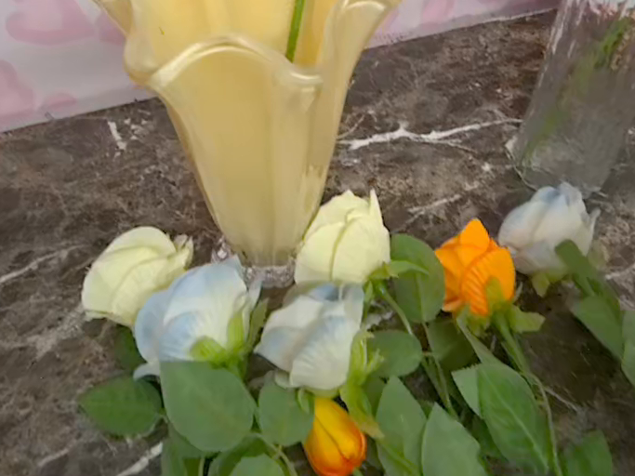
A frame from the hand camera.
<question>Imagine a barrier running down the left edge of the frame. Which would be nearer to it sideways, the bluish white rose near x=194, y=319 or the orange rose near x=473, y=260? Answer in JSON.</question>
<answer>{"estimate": "the bluish white rose"}</answer>
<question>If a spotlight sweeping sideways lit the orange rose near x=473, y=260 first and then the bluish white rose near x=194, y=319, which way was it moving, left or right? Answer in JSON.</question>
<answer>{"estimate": "left"}</answer>
